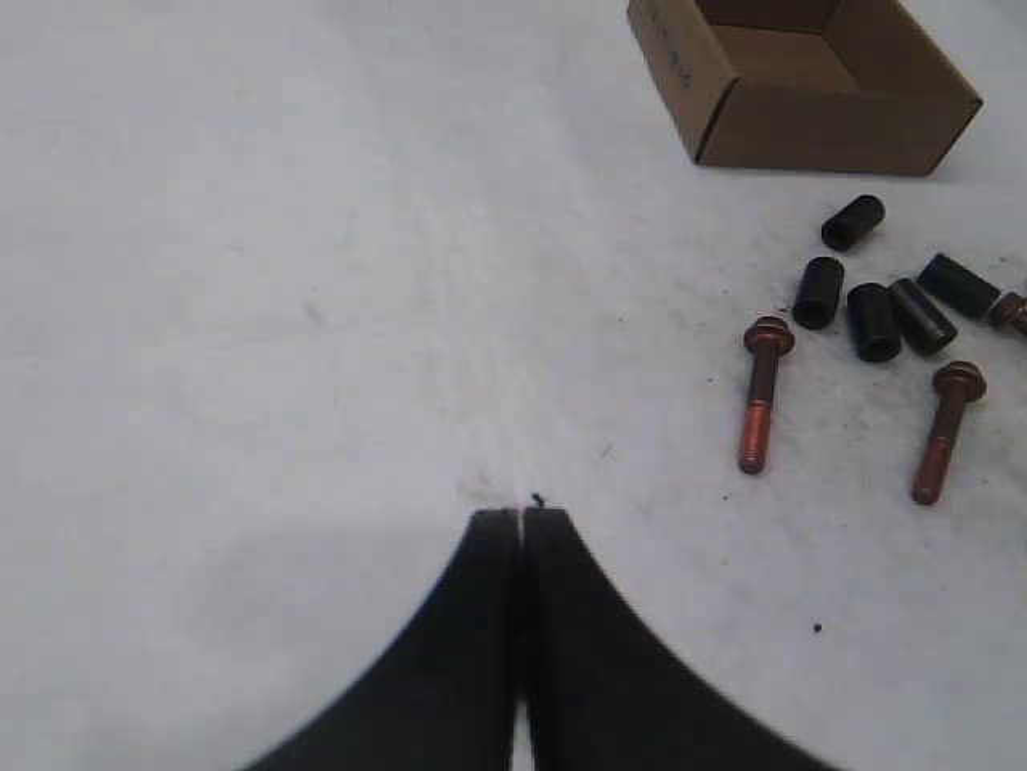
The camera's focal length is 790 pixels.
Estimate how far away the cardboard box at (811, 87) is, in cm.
41.4
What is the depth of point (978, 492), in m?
0.319
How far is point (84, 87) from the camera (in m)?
0.369
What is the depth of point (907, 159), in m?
0.450
